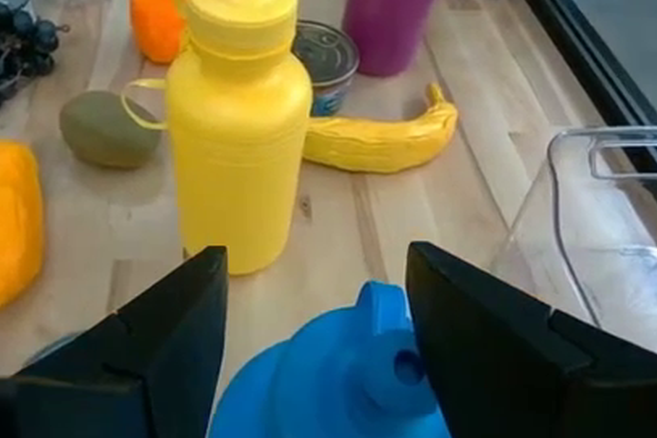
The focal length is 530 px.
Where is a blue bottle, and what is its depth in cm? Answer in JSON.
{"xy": [330, 414], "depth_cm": 11.3}
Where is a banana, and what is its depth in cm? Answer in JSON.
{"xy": [368, 146], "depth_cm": 37.9}
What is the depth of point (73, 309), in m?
0.310
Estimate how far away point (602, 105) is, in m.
0.468
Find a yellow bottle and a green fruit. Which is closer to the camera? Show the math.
Yellow bottle: pixel (239, 91), depth ≈ 23.5 cm
Green fruit: pixel (110, 141), depth ≈ 35.3 cm
Depths: 23.5 < 35.3
Answer: yellow bottle
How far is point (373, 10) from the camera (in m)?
0.430
